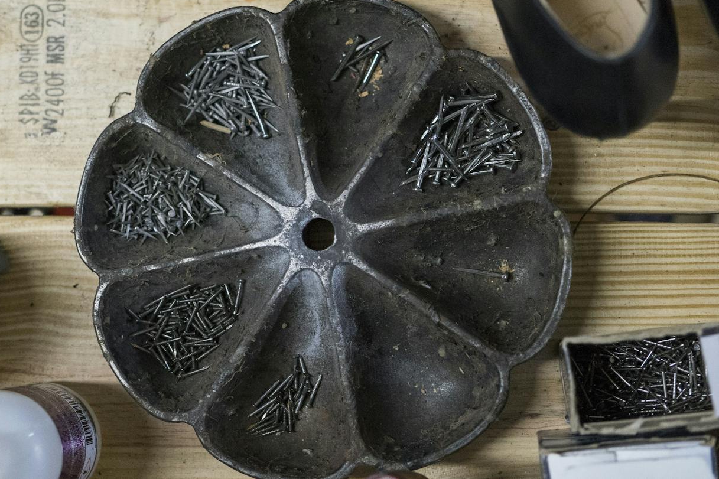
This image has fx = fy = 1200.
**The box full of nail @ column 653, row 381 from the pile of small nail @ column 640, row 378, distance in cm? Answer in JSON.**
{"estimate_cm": 0.8}

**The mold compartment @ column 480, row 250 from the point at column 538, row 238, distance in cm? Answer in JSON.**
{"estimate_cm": 4.0}

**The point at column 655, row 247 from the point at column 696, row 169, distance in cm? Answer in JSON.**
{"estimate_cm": 5.7}

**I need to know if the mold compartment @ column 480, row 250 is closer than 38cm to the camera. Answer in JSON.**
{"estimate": false}

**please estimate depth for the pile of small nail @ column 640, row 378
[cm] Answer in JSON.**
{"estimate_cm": 72.1}

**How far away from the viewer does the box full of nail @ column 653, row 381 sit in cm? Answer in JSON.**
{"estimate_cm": 72.0}

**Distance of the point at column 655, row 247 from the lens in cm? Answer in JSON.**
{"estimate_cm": 76.5}

